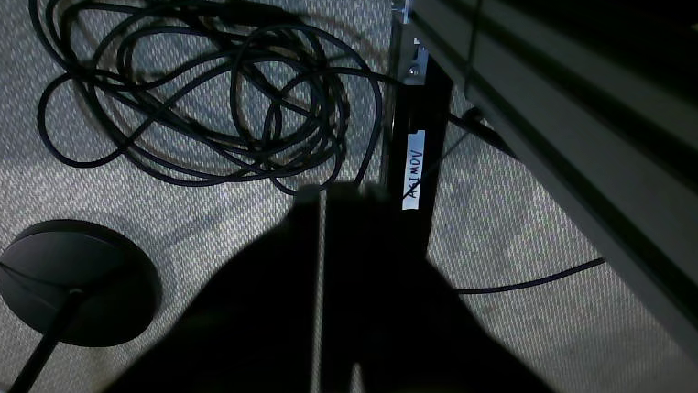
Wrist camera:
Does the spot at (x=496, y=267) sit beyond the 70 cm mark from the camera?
Yep.

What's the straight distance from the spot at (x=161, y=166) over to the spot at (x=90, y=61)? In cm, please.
It's about 18.0 cm.

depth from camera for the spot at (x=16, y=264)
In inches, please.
Around 34.0 in.

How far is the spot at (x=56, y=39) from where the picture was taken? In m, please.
Estimated at 0.732 m.

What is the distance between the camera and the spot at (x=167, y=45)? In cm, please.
75.4 cm.

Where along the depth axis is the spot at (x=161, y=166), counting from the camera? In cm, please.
About 82.0 cm from the camera.

